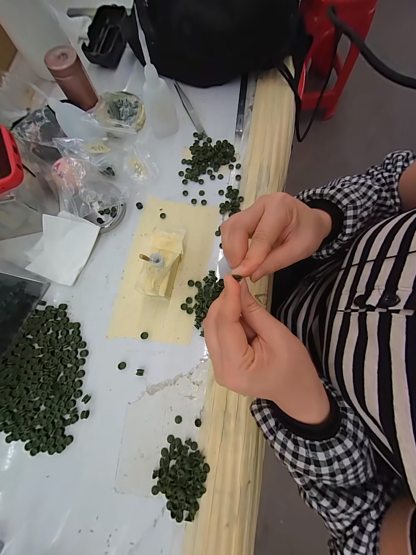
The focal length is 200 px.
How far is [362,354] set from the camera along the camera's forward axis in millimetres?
176

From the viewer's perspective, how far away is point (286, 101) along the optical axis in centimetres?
33.3

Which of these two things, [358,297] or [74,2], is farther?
[74,2]

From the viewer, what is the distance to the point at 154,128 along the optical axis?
0.305 metres

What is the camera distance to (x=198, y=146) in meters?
0.312

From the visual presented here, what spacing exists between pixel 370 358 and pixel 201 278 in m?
0.187

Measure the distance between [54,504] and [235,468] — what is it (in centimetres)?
20.1

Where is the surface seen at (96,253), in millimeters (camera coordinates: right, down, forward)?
(-154, -33, 282)

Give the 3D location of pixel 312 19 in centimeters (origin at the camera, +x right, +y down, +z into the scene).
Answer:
(44.2, -108.9, 86.0)

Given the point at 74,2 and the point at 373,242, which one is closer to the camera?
the point at 373,242

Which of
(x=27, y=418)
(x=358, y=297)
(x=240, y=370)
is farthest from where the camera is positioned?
(x=27, y=418)

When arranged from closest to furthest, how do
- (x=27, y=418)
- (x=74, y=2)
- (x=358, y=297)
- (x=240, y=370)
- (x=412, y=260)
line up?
(x=240, y=370) < (x=412, y=260) < (x=358, y=297) < (x=27, y=418) < (x=74, y=2)

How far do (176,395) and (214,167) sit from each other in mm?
316

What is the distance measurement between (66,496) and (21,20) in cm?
61.1

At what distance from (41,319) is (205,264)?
0.224m

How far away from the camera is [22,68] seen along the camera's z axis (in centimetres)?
34.9

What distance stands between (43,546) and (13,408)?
14.4 centimetres

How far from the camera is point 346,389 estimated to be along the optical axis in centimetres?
18.2

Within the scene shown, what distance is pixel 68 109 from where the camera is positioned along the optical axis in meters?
0.290

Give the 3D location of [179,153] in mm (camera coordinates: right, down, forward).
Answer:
(-43, -191, 312)

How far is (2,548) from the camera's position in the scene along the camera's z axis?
0.217m

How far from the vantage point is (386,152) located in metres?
1.340

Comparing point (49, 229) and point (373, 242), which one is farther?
point (49, 229)
